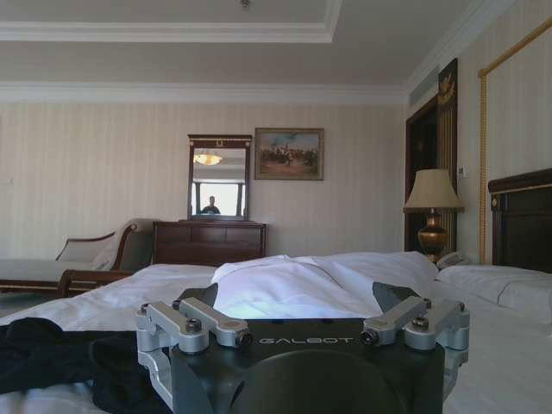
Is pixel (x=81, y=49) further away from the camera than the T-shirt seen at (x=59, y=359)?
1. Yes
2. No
1. Yes
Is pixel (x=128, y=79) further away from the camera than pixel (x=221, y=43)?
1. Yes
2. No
1. Yes
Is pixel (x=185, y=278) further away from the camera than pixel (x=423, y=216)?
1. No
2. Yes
1. No
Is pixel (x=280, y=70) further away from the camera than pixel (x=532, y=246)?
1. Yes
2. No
1. Yes
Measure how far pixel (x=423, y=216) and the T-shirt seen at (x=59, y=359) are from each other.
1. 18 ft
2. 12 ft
2. 12 ft
